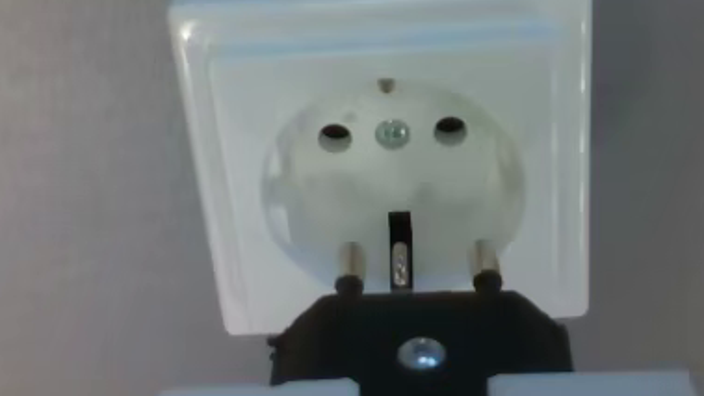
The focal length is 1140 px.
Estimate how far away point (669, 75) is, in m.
0.216
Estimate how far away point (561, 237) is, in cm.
17.5
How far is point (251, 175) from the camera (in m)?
0.173
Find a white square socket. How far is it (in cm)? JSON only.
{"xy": [381, 41], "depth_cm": 16.1}
